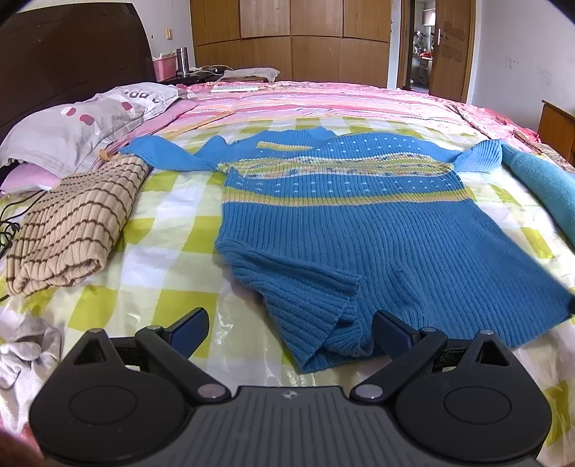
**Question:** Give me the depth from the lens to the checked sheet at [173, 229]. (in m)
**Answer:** 0.287 m or so.

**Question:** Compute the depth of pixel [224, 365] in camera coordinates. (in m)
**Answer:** Maybe 0.178 m.

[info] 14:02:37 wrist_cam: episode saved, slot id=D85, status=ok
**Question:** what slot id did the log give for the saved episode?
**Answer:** the slot id was D85.

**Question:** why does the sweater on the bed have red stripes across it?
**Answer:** the stripes are yellowish, not red

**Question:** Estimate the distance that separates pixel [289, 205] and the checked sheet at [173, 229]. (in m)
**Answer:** Best guess: 0.137 m.

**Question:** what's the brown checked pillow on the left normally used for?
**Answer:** it's for resting your head on when you lie down.

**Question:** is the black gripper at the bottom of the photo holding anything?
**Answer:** it doesn't look like it's holding anything, though a corner of the sweater is pulled up towards something dark at the right edge.

